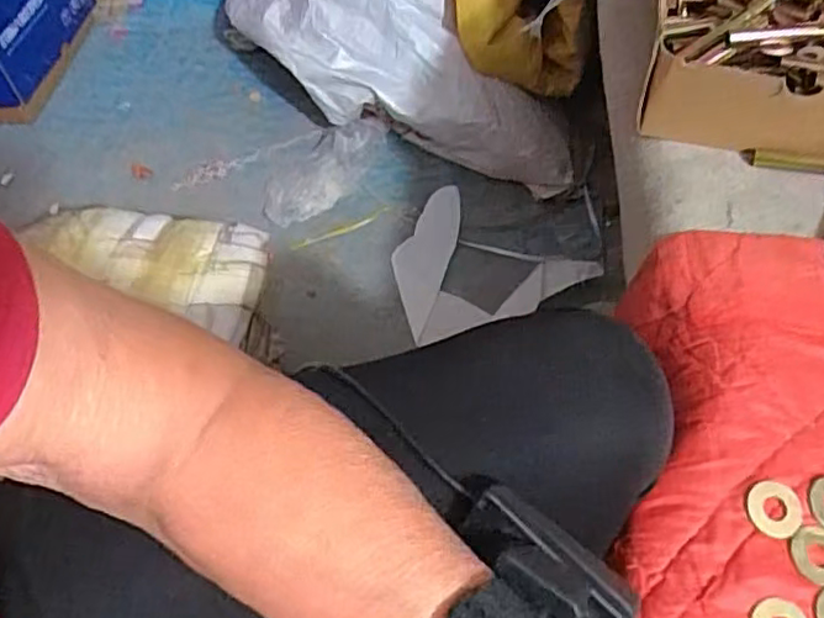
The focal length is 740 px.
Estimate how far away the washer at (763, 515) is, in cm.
33.7
